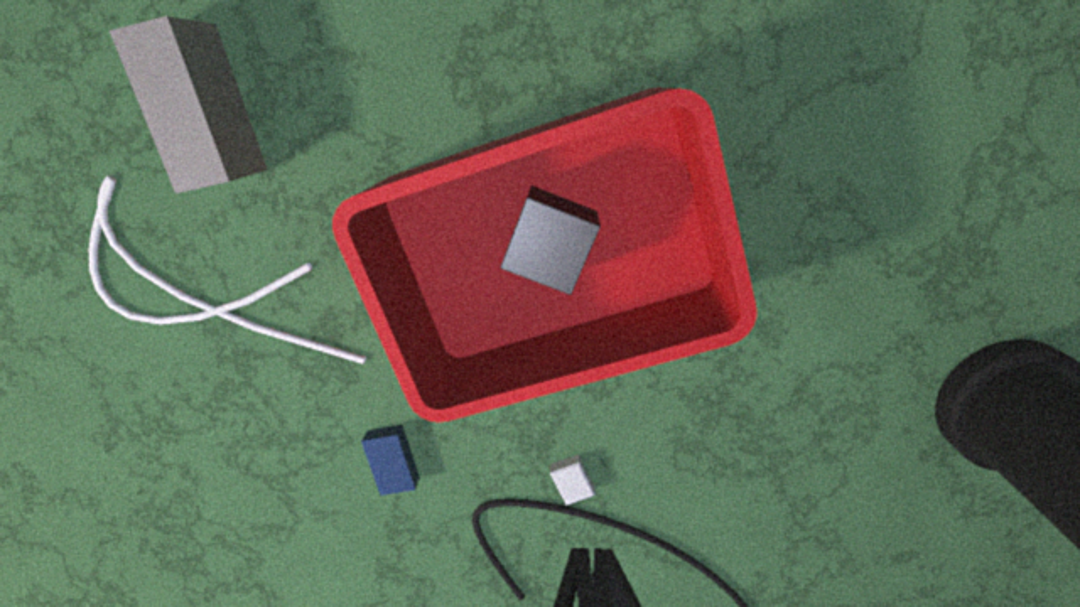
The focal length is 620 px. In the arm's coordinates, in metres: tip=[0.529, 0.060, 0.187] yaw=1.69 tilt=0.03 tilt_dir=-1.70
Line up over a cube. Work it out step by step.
Cube: at (550, 240)
Where the gripper would land: (575, 235)
Offset right in the picture ≈ -0.014 m
Offset up in the picture ≈ -0.002 m
Picture right, in the arm's axes = (cos(yaw), sin(yaw)) = (cos(1.69), sin(1.69)) = (-0.119, 0.993)
Picture up, in the arm's axes = (-sin(yaw), cos(yaw)) = (-0.993, -0.119)
Move = offset right × picture right + offset up × picture up = -0.014 × (-0.119, 0.993) + (-0.002) × (-0.993, -0.119) = (0.004, -0.014) m
Target = tip + move = (0.529, 0.060) + (0.004, -0.014) = (0.533, 0.046) m
Length of the move = √(0.004² + (-0.014)²) = 0.015 m
Already lined up (within 0.02 m)? 0.015 < 0.02, so yes
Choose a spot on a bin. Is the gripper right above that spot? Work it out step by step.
Bin: at (520, 327)
Where the gripper would land: (575, 235)
Offset right in the picture ≈ -0.033 m
Offset up in the picture ≈ -0.075 m
Picture right, in the arm's axes = (cos(yaw), sin(yaw)) = (cos(1.69), sin(1.69)) = (-0.119, 0.993)
Picture up, in the arm's axes = (-sin(yaw), cos(yaw)) = (-0.993, -0.119)
Move = offset right × picture right + offset up × picture up = -0.033 × (-0.119, 0.993) + (-0.075) × (-0.993, -0.119) = (0.078, -0.024) m
Target = tip + move = (0.529, 0.060) + (0.078, -0.024) = (0.607, 0.036) m
Length of the move = √(0.078² + (-0.024)²) = 0.082 m
Lined up (within 0.02 m)? 0.082 ≥ 0.02, so no
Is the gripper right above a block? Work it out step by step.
Block: at (572, 479)
Where the gripper would land: (575, 235)
Offset right in the picture ≈ 0.006 m
Offset up in the picture ≈ -0.185 m
Picture right, in the arm's axes = (cos(yaw), sin(yaw)) = (cos(1.69), sin(1.69)) = (-0.119, 0.993)
Picture up, in the arm's axes = (-sin(yaw), cos(yaw)) = (-0.993, -0.119)
Move = offset right × picture right + offset up × picture up = 0.006 × (-0.119, 0.993) + (-0.185) × (-0.993, -0.119) = (0.183, 0.028) m
Target = tip + move = (0.529, 0.060) + (0.183, 0.028) = (0.712, 0.088) m
Length of the move = √(0.183² + 0.028²) = 0.185 m
Lined up (within 0.02 m)? 0.185 ≥ 0.02, so no
